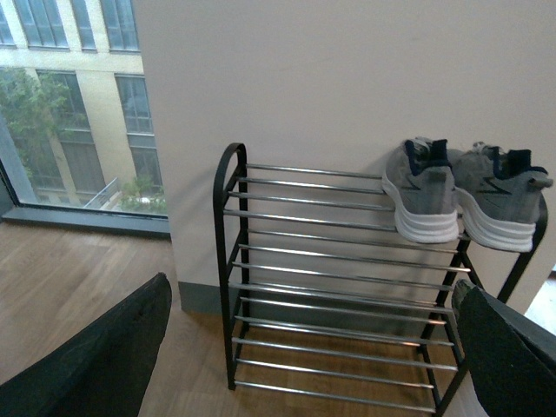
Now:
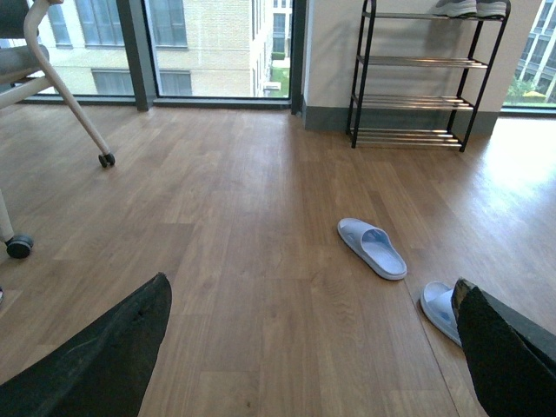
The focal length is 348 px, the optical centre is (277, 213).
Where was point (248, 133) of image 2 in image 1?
hidden
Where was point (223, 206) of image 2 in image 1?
hidden
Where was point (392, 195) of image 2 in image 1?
hidden
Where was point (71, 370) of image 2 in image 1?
on the gripper
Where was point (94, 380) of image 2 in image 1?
on the gripper
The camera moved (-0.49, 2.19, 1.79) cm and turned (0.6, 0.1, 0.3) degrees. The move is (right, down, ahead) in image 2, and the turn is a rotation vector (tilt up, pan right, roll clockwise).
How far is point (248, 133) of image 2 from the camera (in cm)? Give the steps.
Match in image 1: hidden, so can't triangulate
Depth ≈ 170.7 cm
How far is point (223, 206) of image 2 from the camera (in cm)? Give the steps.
Match in image 1: hidden, so can't triangulate
Depth ≈ 110.5 cm
